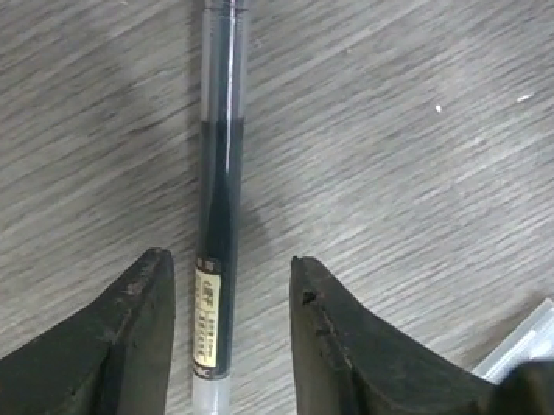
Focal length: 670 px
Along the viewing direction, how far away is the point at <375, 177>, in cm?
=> 16.5 centimetres
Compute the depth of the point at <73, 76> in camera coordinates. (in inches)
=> 5.7 inches
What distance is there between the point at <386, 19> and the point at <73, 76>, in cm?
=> 7.1 centimetres
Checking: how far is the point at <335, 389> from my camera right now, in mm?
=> 75 millimetres
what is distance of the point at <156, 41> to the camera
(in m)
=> 0.144 metres
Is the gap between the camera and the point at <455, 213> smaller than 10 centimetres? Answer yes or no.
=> No
